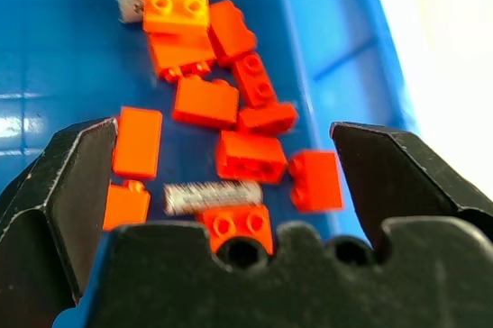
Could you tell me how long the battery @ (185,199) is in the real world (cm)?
In the real world, the longest dimension of the battery @ (185,199) is about 4.4 centimetres.
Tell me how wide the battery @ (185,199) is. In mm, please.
The width of the battery @ (185,199) is 12 millimetres.
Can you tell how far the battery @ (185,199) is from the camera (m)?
In this image, the depth of the battery @ (185,199) is roughly 0.153 metres.
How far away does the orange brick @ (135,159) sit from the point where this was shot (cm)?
Relative to the camera, the orange brick @ (135,159) sits at a depth of 15.3 centimetres.
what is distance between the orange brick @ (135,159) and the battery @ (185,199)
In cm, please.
A straight line from the orange brick @ (135,159) to the battery @ (185,199) would be 2.7 centimetres long.
